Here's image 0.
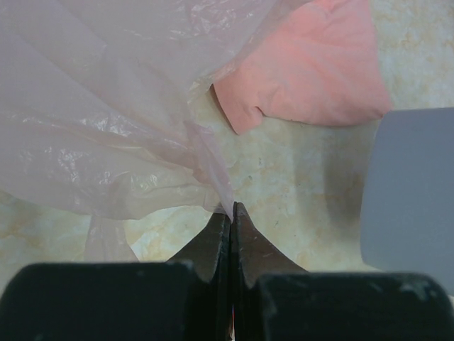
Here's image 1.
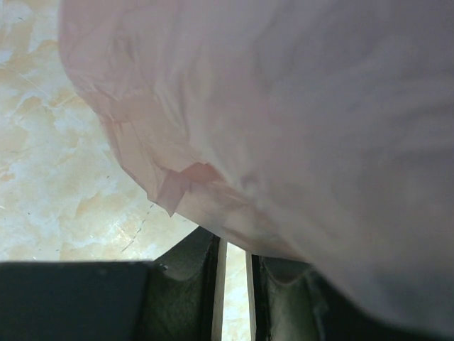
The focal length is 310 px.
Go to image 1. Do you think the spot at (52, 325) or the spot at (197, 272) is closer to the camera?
spot at (52, 325)
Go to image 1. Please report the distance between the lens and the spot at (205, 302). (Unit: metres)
0.070
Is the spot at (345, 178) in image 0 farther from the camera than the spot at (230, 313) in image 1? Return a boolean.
True
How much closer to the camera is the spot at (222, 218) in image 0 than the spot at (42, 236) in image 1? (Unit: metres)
0.072
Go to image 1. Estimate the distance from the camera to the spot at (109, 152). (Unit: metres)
0.208
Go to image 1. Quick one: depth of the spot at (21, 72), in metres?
0.182
